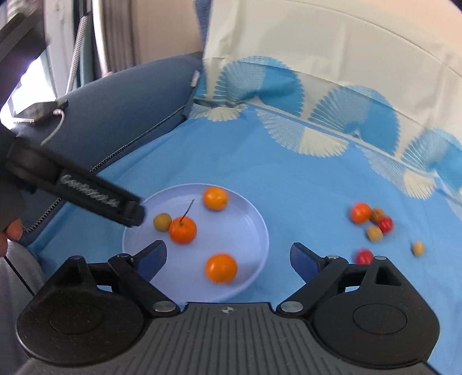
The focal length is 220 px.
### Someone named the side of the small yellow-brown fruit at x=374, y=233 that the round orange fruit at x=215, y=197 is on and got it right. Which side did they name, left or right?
left

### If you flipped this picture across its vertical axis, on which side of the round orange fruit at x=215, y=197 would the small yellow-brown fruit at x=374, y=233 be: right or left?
left

